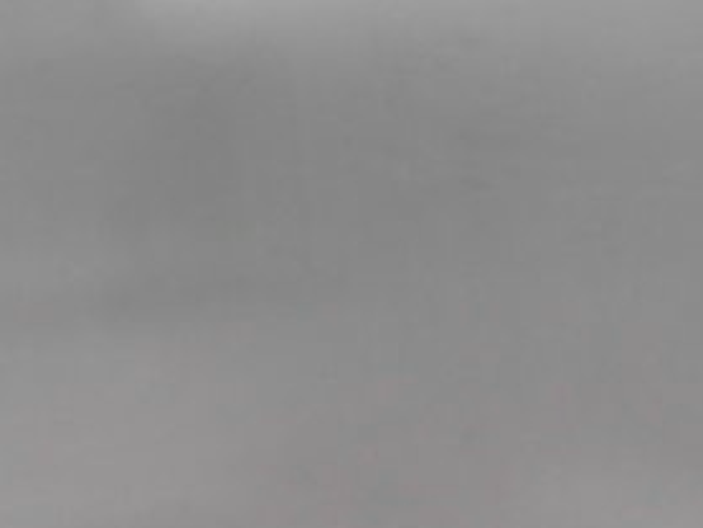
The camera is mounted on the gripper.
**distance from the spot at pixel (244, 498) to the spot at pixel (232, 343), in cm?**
That's roughly 2.2 cm.

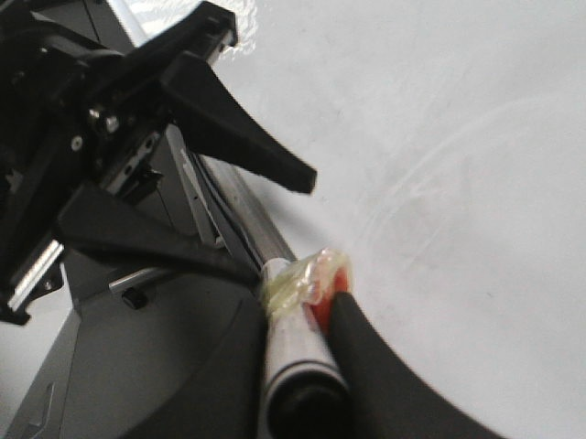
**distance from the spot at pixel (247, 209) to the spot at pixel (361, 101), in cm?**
That's roughly 10.9 cm.

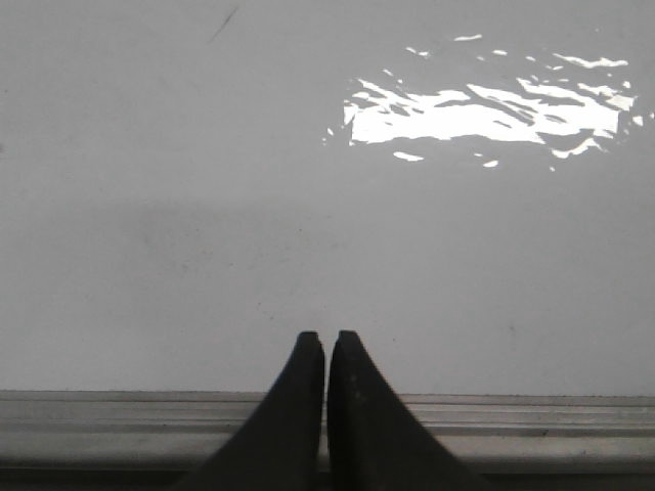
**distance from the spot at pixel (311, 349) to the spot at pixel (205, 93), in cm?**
That's roughly 11.1 cm.

